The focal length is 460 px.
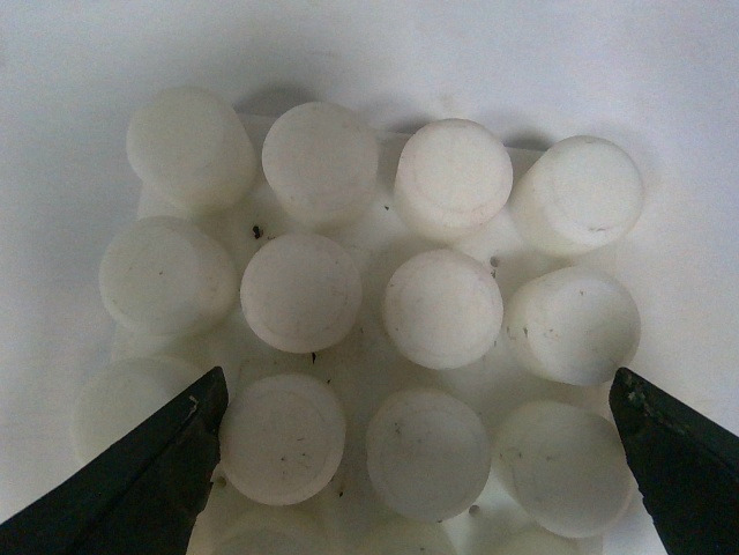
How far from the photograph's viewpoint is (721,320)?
11.8cm

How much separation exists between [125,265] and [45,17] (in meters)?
0.08

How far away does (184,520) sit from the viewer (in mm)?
83

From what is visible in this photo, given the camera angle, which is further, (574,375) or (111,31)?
(111,31)

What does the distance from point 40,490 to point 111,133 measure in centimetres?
9.2

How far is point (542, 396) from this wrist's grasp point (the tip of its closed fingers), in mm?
36

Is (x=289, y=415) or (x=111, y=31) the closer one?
(x=289, y=415)

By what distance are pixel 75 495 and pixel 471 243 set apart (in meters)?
0.09

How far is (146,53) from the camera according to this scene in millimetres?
125

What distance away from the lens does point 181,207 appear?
10.9 cm

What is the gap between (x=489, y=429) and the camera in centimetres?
11.1

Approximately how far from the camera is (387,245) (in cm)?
11.5

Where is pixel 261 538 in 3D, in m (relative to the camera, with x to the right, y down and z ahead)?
(-0.022, 0.052, 0.094)

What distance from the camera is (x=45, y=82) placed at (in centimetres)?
12.4

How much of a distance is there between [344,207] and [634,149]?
0.08 metres

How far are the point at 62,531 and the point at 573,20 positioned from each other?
0.521 feet

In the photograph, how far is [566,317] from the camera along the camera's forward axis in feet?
0.33

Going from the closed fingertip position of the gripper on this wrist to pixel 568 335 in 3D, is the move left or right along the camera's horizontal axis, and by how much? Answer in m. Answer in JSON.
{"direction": "right", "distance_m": 0.035}

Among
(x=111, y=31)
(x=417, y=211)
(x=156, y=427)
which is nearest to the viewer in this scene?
(x=156, y=427)

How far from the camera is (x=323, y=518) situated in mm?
107

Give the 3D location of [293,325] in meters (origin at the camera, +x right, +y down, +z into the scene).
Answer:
(-0.016, 0.009, 0.096)

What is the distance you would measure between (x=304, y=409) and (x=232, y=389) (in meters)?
0.03

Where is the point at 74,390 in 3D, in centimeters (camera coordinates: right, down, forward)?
(-7.4, 2.7, 11.5)

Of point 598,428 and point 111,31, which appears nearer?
point 598,428

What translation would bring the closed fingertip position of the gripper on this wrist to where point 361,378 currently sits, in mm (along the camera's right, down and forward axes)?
(-10, 1, 11)

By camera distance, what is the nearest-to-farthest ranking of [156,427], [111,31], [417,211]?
1. [156,427]
2. [417,211]
3. [111,31]

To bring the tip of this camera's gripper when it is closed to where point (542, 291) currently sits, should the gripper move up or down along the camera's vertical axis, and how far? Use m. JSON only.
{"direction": "up", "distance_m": 0.021}
